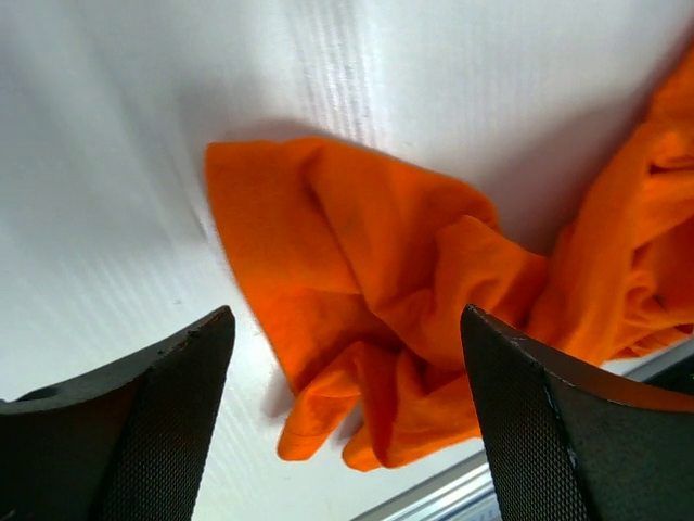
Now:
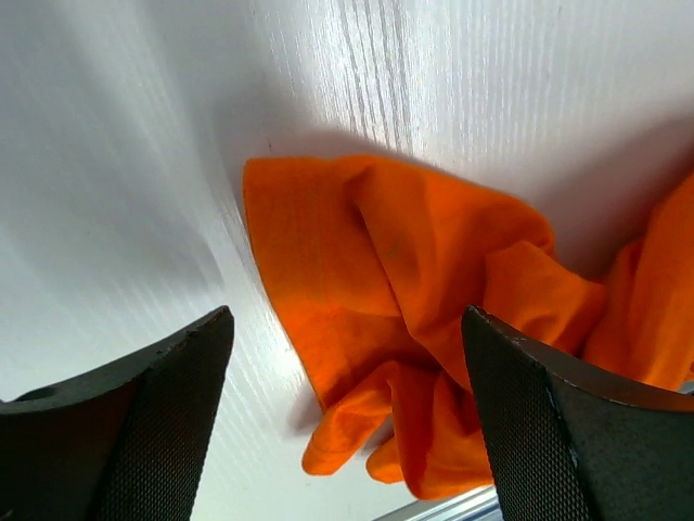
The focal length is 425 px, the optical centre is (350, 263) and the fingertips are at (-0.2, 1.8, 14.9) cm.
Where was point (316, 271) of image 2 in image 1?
[278, 251]
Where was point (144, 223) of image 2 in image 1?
[113, 203]
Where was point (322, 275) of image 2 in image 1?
[284, 254]
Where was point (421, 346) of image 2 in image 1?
[382, 322]
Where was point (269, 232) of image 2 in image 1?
[231, 210]
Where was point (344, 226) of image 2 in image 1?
[300, 205]
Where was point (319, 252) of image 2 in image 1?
[279, 231]
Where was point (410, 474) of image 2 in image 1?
[378, 447]
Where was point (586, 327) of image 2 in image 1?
[529, 293]
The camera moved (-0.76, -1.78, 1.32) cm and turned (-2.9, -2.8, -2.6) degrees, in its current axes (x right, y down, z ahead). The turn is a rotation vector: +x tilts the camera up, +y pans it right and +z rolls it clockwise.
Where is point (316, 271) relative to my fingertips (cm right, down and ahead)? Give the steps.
In image 1: (278, 251)
Lens distortion: small
Corrected for the turn = (278, 251) rotated by (2.9, 2.8, 2.6) degrees = (300, 227)
Disparity in y = 227 − 271 = -44 px
Pixels from centre = 227 − 263 = -36 px
Depth = (focal length × move down − pixels from centre × move ahead) / disparity = (425 × (-1.78) − (-36) × 1.32) / (-44) = (-756.5 − (-47.52)) / (-44) = -708.98 / (-44) = 16.1 cm
Right of the camera = (x − centre x) × depth / focal length = (316 − 350) × 16.1 / 425 = -1.3 cm
Down from the camera = (y − centre y) × depth / focal length = (271 − 263) × 16.1 / 425 = 0.3 cm
Offset = (right, down, depth) − fingertips = (-1.3, 0.3, 16.1) − (-0.2, 1.8, 14.9) = (-1.1, -1.5, 1.2) cm
Is that point where the fingertips would close? no
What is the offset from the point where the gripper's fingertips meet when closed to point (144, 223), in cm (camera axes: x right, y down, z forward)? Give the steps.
In image 1: (113, 203)
Lens distortion: small
Corrected for the turn = (113, 203) rotated by (2.9, 2.8, 2.6) degrees = (141, 173)
Disparity in y = 173 − 223 = -50 px
Pixels from centre = 173 − 263 = -90 px
Depth = (focal length × move down − pixels from centre × move ahead) / disparity = (425 × (-1.78) − (-90) × 1.32) / (-50) = (-756.5 − (-118.8)) / (-50) = -637.7 / (-50) = 12.8 cm
Right of the camera = (x − centre x) × depth / focal length = (144 − 350) × 12.8 / 425 = -6.2 cm
Down from the camera = (y − centre y) × depth / focal length = (223 − 263) × 12.8 / 425 = -1.2 cm
Offset = (right, down, depth) − fingertips = (-6.2, -1.2, 12.8) − (-0.2, 1.8, 14.9) = (-6.0, -3.0, -2.1) cm
Is that point where the fingertips would close? no
